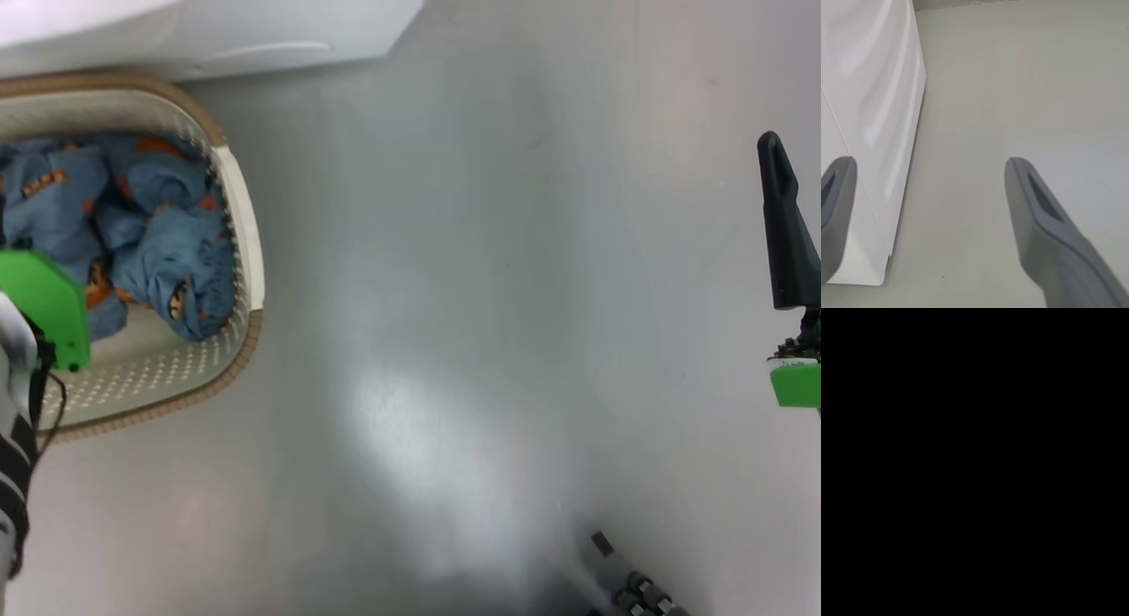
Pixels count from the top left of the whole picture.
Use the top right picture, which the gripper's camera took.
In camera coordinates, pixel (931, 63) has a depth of 31.0 in.
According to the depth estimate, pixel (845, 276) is 16.8 in from the camera.
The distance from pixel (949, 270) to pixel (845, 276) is 4.9 in.
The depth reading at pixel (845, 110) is 12.5 in.
